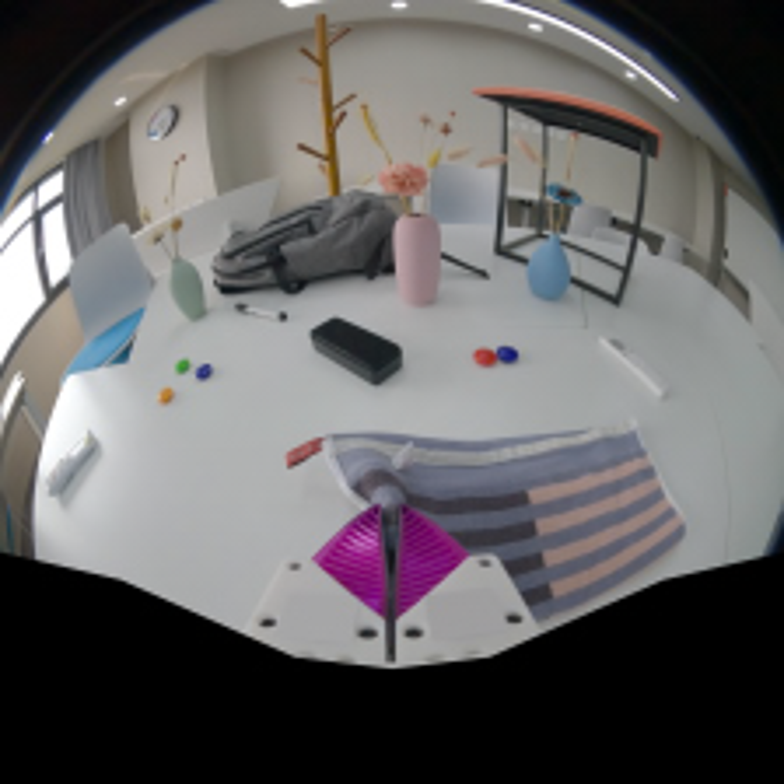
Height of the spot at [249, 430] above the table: 0.0 cm.
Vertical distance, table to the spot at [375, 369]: 2.5 cm.
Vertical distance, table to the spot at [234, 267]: 7.2 cm.
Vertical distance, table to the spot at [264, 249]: 9.6 cm.
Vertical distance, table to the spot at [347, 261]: 4.4 cm.
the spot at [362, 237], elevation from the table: 9.0 cm.
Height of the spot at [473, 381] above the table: 0.0 cm.
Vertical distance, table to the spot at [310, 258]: 6.4 cm.
